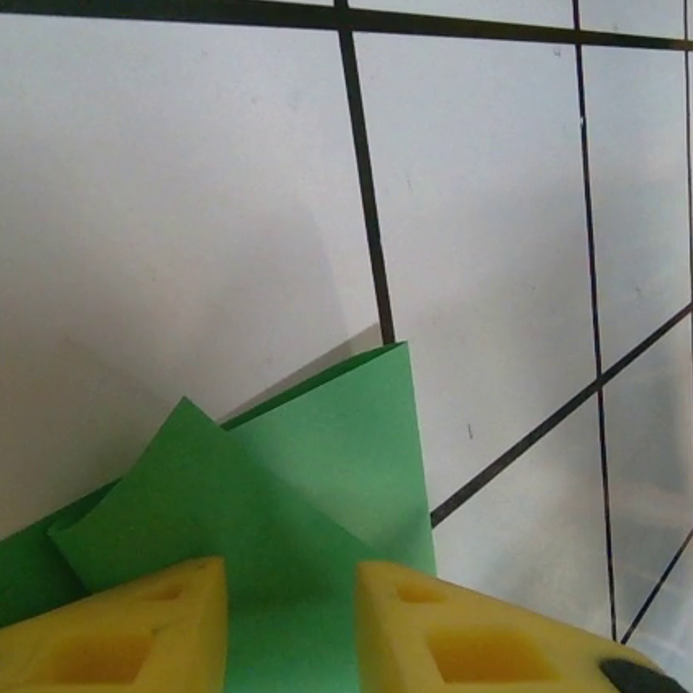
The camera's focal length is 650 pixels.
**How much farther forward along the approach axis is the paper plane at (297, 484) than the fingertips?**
0.018 meters

